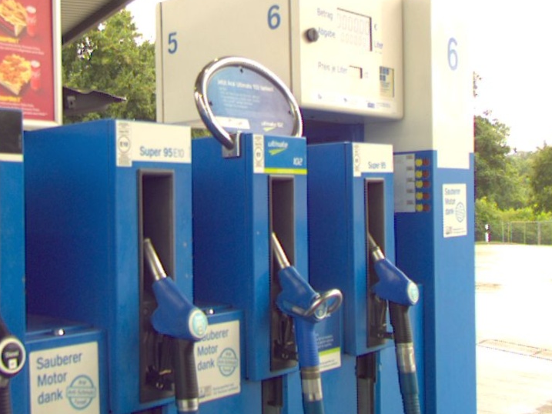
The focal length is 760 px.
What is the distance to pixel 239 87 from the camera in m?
1.84

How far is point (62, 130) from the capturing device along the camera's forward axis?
5.64 feet

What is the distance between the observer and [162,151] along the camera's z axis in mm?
1489

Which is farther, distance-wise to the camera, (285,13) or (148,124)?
(285,13)

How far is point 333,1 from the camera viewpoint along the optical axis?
2.12 m

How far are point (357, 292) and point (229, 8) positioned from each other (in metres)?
12.9

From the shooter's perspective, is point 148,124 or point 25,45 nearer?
point 25,45

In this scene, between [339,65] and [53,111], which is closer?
[53,111]

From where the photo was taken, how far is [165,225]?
1.83 m

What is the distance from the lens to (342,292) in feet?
48.4

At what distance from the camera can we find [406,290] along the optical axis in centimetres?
1539

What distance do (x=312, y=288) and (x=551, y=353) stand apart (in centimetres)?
656

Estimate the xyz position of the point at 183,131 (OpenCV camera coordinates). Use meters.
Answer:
(-0.19, -0.15, 1.56)

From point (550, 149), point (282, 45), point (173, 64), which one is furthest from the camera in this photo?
point (550, 149)

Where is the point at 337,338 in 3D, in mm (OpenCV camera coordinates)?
(706, 1529, 9612)

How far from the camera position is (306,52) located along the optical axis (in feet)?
6.17

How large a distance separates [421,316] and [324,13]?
398 inches

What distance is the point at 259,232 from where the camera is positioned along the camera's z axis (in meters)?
2.17

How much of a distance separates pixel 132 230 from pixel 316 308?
10721 millimetres

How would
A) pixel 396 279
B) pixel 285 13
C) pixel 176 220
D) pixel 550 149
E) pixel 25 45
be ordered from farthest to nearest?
pixel 550 149
pixel 396 279
pixel 285 13
pixel 176 220
pixel 25 45

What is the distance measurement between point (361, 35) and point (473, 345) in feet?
25.7

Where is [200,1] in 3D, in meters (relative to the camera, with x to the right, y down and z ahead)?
(-0.22, -0.57, 2.21)

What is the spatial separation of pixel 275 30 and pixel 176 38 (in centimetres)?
39
